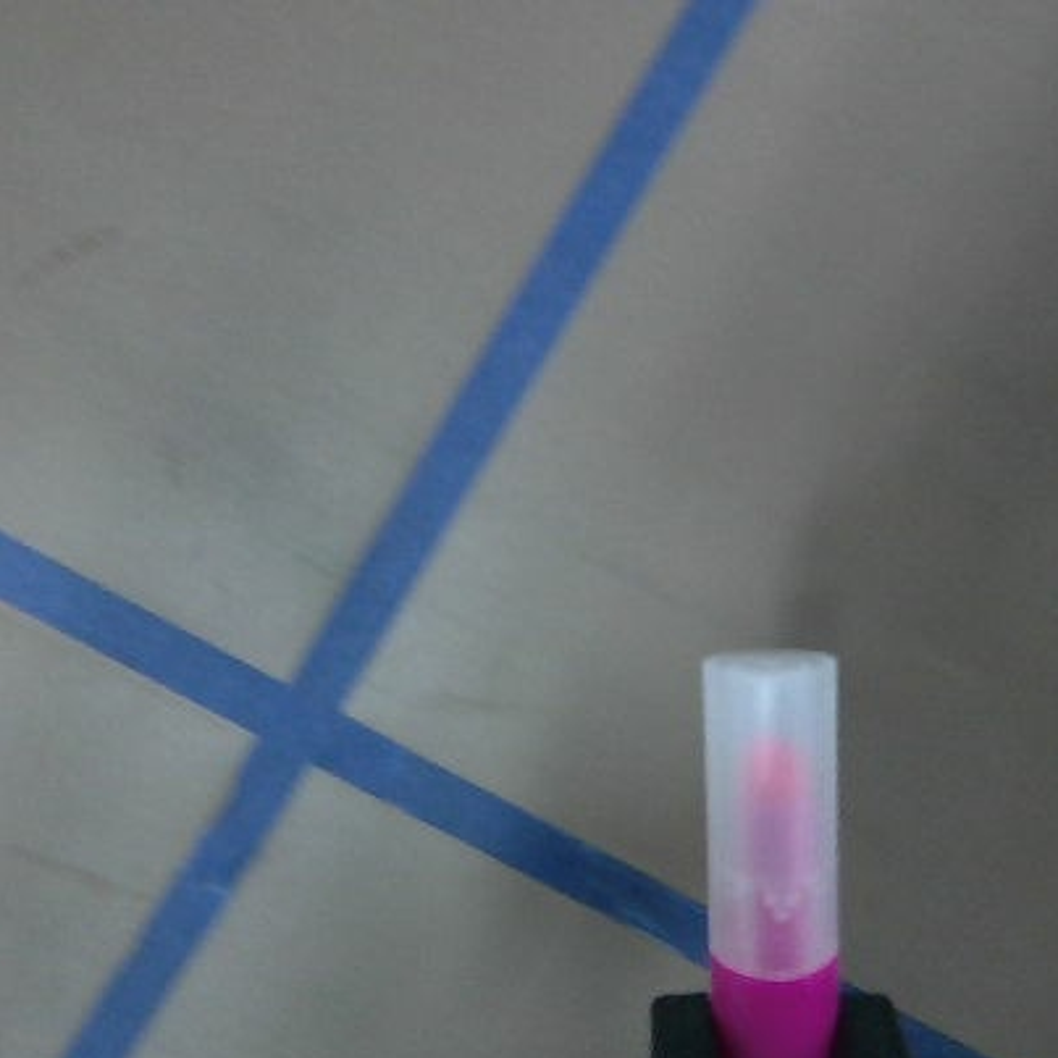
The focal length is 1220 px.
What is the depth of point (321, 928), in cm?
21.5
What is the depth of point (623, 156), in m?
0.204
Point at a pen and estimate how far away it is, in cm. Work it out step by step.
Pixel: (770, 702)
Endpoints: (712, 956), (835, 955)
Size in the image = √((835 − 712)² + (956 − 955)²) = 123 px
True size ≈ 1.5 cm
Depth = focal length × true size / size in the image = 1220 × 1.5 / 123 = 14.9 cm
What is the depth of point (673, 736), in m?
0.217
